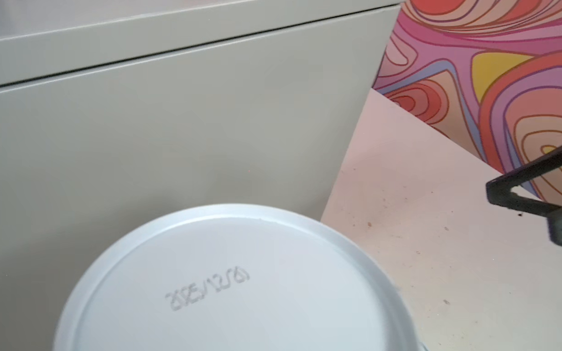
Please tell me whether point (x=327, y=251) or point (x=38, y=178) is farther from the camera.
point (x=38, y=178)

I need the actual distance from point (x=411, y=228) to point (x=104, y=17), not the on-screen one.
about 52.2 cm

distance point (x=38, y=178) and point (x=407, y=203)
about 54.5 cm

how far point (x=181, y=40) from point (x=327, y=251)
about 13.5 cm

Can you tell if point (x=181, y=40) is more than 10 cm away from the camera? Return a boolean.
true

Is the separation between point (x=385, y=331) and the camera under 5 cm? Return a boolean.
false

